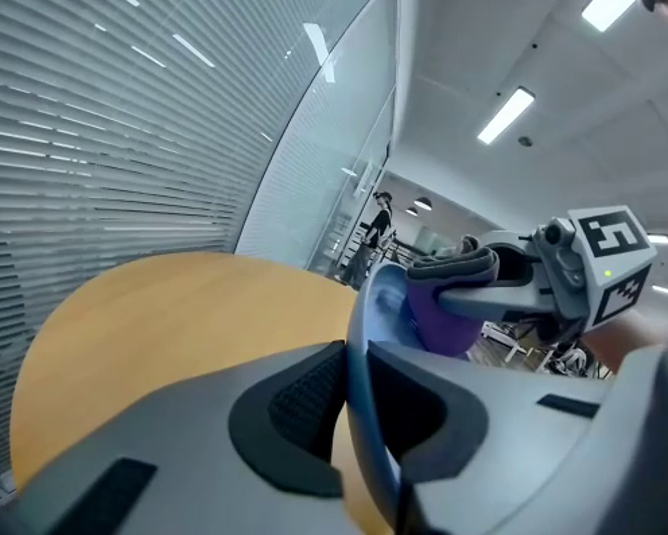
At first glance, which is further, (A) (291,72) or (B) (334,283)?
(B) (334,283)

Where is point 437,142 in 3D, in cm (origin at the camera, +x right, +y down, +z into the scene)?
(200.3, -241.8, 323.8)

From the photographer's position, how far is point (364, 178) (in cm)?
234.4

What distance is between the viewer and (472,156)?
3.150 m

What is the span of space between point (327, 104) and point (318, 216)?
0.851 metres

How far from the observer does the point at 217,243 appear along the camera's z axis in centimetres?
71.6

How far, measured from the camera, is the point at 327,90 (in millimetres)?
726

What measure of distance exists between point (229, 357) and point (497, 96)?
155.90 inches

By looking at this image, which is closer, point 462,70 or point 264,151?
point 264,151

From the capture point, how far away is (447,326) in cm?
17.9

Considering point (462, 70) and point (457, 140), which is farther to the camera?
point (457, 140)

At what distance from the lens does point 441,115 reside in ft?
9.616

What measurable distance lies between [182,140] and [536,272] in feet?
2.236

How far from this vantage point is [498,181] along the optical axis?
3.138 m

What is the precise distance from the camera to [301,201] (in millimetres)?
1137

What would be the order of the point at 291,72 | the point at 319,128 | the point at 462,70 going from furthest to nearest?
the point at 462,70
the point at 319,128
the point at 291,72

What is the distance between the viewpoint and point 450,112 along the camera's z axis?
2.745 metres

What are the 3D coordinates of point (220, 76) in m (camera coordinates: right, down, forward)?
(-0.294, -0.461, 0.343)

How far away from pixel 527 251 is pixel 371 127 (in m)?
1.883

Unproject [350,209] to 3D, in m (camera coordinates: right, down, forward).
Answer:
(0.219, -0.763, 2.603)

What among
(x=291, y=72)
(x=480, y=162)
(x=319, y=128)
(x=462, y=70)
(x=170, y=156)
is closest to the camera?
(x=170, y=156)

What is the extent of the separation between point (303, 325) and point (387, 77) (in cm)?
185.9

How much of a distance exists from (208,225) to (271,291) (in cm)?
31.8
